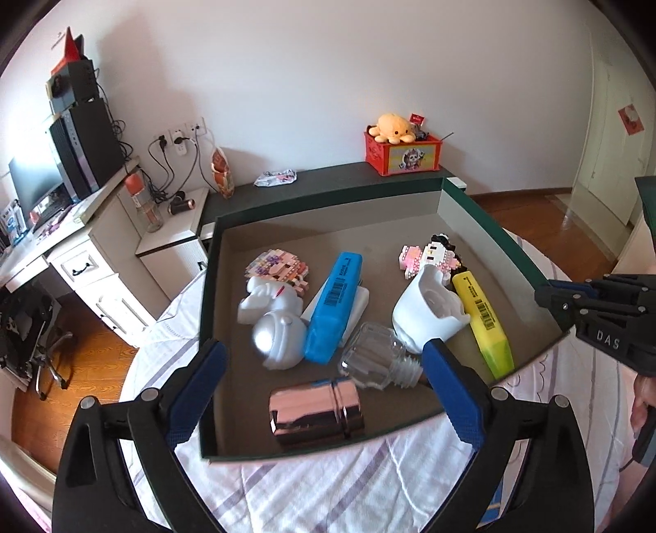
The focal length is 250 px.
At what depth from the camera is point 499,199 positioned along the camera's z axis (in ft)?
5.307

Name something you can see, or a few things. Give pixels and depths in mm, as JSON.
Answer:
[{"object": "yellow highlighter", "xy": [481, 319], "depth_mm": 178}, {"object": "white plastic figurine", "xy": [274, 315], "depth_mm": 174}, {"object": "flat white block", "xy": [360, 299], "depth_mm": 204}, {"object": "pastel brick-built toy", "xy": [277, 265], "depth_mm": 236}, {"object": "barcode", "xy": [335, 290], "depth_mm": 195}, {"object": "shiny rose-gold metal cylinder", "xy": [315, 409], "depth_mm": 127}]

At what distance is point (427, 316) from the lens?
16.0 centimetres

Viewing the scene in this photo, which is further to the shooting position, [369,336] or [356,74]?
[356,74]

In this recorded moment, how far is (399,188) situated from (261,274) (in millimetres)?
187

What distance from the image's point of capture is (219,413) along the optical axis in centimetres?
13.7

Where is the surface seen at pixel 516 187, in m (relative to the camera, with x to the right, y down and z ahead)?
(1.647, -0.701, 1.581)

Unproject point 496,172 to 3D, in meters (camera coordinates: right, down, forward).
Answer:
(1.293, -0.724, 1.445)

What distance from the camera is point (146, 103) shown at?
28.85 inches

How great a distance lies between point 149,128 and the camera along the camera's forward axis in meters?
0.817

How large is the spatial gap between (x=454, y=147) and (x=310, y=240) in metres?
1.448

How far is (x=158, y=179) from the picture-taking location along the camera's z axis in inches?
38.80

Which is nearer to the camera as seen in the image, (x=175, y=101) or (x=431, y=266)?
(x=431, y=266)

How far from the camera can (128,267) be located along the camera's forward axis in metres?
0.770

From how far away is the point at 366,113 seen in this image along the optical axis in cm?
104.6

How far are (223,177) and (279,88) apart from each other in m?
0.471

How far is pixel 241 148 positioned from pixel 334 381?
45.54 inches

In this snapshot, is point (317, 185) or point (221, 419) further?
point (317, 185)
